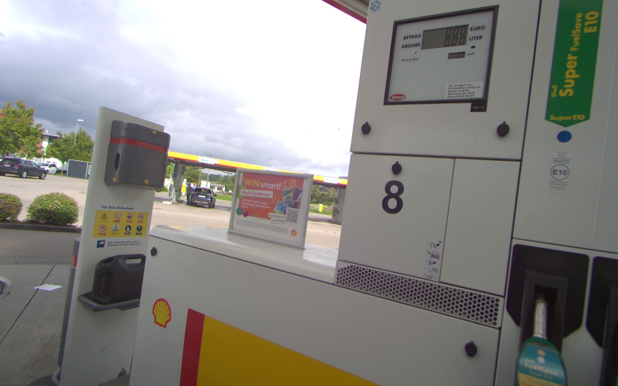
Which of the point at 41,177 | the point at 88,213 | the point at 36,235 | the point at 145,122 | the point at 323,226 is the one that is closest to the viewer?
the point at 145,122

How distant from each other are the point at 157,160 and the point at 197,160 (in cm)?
2283

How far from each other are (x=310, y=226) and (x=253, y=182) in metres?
20.8

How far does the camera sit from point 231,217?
2030 centimetres

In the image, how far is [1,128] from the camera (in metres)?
30.2

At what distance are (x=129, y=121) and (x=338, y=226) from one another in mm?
23038

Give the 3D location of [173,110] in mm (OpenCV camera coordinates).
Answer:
(-870, -555, 2018)

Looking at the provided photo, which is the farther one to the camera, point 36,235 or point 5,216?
point 5,216

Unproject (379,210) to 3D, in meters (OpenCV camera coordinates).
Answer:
(5.94, 0.75, 27.14)

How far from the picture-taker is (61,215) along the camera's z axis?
8.03 metres

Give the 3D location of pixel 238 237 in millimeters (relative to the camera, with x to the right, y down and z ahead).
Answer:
(-2847, 1361, 12534)

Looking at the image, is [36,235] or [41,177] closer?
[36,235]

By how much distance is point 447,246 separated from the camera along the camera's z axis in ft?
67.7

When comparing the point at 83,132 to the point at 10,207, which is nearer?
the point at 10,207

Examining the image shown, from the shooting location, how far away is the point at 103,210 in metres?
14.7

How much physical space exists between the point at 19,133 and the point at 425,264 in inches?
1615

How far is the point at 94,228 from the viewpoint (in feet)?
32.6

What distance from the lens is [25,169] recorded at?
28327 mm

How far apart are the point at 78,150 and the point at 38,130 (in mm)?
11457

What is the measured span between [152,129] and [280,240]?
11.4m

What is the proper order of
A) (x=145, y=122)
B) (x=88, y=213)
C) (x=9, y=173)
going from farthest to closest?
(x=9, y=173)
(x=88, y=213)
(x=145, y=122)

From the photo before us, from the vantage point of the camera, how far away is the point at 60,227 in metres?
7.85

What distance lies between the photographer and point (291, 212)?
2708cm
